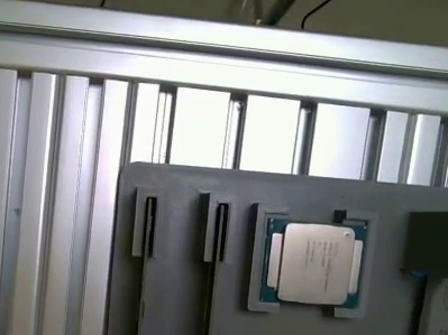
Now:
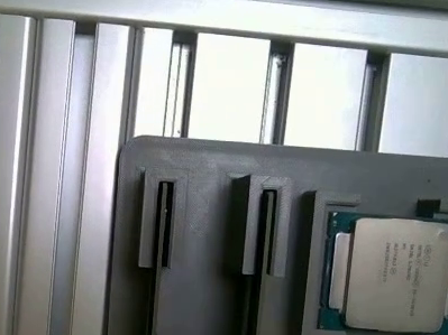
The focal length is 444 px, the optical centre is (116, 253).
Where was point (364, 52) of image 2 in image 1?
[298, 101]
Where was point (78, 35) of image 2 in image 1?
[90, 85]
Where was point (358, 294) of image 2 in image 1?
[287, 276]
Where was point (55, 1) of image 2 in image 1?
[74, 63]
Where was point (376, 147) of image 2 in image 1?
[307, 170]
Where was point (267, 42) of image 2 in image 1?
[228, 94]
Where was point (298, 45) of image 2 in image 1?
[250, 96]
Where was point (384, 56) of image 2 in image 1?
[314, 104]
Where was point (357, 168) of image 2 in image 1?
[288, 187]
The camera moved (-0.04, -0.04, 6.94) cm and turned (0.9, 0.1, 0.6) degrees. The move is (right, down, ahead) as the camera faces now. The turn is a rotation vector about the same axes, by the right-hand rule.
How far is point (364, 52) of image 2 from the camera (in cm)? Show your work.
Same point in image 1: (298, 101)
Lens distortion: small
With the camera's turn undone = (298, 101) rotated by (-0.9, -0.1, -0.6) degrees = (295, 107)
Disparity in x = 295 − 364 = -69 px
Pixels from centre = 295 − 116 = 179 px
Depth = (focal length × move right − pixels from centre × move ahead) / disparity = (444 × (-0.04) − 179 × 6.94) / (-69) = (-17.76 − 1242.26) / (-69) = -1260.02 / (-69) = 18.3 cm
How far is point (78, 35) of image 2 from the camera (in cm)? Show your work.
Same point in image 1: (90, 85)
Lens distortion: small
With the camera's turn undone = (90, 85) rotated by (-0.9, -0.1, -0.6) degrees = (88, 93)
Disparity in y = 93 − 35 = 58 px
Pixels from centre = 93 − 253 = -160 px
Depth = (focal length × move down − pixels from centre × move ahead) / disparity = (444 × (-0.04) − (-160) × 6.94) / 58 = (-17.76 − (-1110.4)) / 58 = 1092.64 / 58 = 18.8 cm
